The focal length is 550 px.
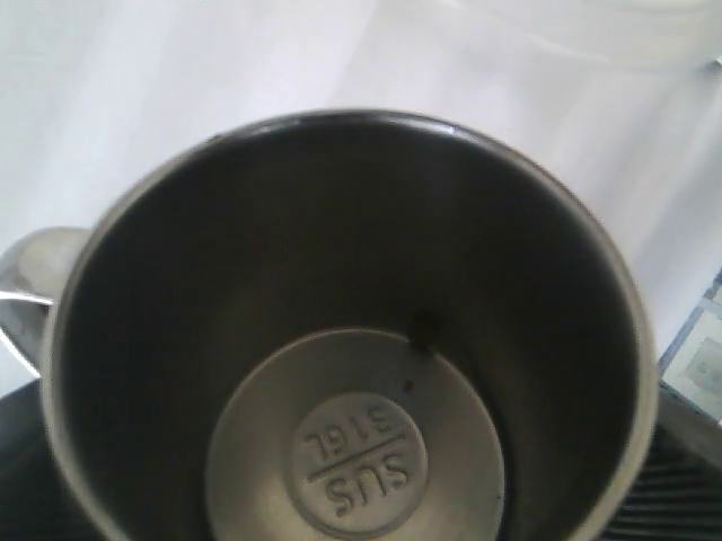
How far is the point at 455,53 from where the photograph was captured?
0.454 metres

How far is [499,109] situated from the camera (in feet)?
1.550

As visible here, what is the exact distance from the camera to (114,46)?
16.11 inches

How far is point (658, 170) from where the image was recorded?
0.516 meters

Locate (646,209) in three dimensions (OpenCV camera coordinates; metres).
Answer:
(0.269, -0.034, 0.523)

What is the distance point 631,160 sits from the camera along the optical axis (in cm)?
50.8

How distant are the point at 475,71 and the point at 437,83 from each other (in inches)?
1.34

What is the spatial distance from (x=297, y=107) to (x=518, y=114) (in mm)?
188

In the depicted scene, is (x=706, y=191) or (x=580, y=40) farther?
(x=706, y=191)

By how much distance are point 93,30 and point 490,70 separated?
0.306 metres

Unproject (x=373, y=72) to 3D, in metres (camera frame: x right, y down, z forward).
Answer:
(0.012, -0.138, 0.445)

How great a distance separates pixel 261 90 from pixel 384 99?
9.8cm

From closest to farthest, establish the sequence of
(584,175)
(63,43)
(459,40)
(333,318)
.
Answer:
1. (333,318)
2. (63,43)
3. (459,40)
4. (584,175)

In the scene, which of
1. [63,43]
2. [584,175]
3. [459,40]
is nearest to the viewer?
[63,43]

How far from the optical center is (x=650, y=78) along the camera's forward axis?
1.618ft

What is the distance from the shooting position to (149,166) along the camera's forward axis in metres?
0.437

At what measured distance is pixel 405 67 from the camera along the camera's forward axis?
0.449 metres

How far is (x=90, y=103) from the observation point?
417mm

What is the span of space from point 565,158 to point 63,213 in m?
0.422

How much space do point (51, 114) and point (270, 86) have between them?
162 mm

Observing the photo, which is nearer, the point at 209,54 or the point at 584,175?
the point at 209,54

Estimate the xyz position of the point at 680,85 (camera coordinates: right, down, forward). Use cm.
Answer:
(28.7, -14.3, 50.1)

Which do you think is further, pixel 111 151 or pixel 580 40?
pixel 580 40
